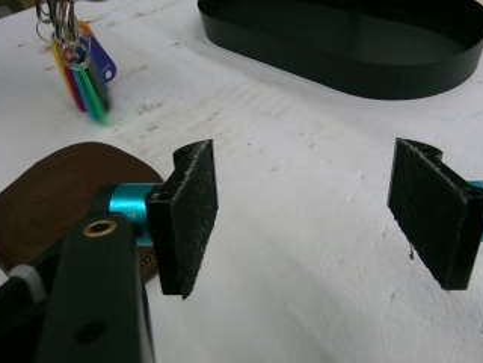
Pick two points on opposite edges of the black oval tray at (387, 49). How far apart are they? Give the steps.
Real size ≈ 21.9 cm
Edge pixels: (228, 49), (482, 49)
Apparent size = 482 − 228 = 254 px
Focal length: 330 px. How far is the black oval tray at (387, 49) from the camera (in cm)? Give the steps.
Distance from the camera = focal length × real size / apparent size = 330 × 21.9 / 254 = 28.5 cm
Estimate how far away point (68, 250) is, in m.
0.07
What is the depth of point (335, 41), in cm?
32.0
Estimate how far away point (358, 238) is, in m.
0.17
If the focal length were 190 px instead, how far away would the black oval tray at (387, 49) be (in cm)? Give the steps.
Distance from the camera = focal length × real size / apparent size = 190 × 21.9 / 254 = 16.4 cm
